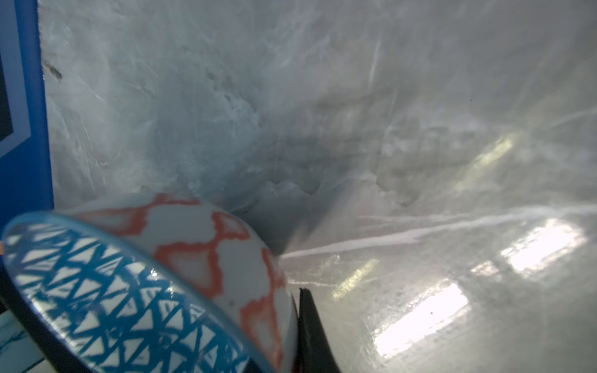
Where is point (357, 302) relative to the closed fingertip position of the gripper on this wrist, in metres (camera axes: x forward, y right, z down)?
(0.018, 0.036, 0.010)

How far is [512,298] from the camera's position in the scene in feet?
0.270

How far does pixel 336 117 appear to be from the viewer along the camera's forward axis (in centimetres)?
8.8

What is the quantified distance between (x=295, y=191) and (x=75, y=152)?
20.5 cm

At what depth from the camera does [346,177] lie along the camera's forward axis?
0.094 metres

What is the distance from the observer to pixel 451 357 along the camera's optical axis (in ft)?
0.327

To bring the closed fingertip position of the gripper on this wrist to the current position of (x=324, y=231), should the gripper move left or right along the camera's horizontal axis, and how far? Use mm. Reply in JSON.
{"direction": "right", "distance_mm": 18}

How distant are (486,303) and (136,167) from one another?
21.3 cm

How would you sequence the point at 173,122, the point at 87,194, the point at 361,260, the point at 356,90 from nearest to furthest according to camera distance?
the point at 356,90 < the point at 361,260 < the point at 173,122 < the point at 87,194

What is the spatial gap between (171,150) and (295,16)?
0.102m

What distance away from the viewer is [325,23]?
0.262 ft

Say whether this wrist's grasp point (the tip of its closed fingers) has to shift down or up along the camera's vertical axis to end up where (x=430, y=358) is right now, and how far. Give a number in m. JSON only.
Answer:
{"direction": "down", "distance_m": 0.032}

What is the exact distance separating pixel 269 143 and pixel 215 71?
0.140 feet

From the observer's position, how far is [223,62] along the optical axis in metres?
0.101

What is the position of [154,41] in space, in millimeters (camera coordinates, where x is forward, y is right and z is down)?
(114, -75, -71)

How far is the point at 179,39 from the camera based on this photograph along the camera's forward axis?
10.7cm

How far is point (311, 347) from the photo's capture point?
62mm

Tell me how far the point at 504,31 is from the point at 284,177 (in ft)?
0.294

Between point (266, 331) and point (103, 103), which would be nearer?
point (266, 331)

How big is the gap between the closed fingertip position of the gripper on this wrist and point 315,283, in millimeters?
29

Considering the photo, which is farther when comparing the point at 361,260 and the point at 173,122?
the point at 173,122

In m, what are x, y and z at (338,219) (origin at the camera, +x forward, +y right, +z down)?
(0.102, 0.023, 0.017)

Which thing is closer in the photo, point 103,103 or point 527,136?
point 527,136

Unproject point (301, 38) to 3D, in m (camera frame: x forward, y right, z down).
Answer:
(0.085, 0.004, -0.054)

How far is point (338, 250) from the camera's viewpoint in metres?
0.107

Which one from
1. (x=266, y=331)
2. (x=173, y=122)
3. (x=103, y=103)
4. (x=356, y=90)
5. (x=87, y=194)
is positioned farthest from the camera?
(x=87, y=194)

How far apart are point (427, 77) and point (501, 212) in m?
0.053
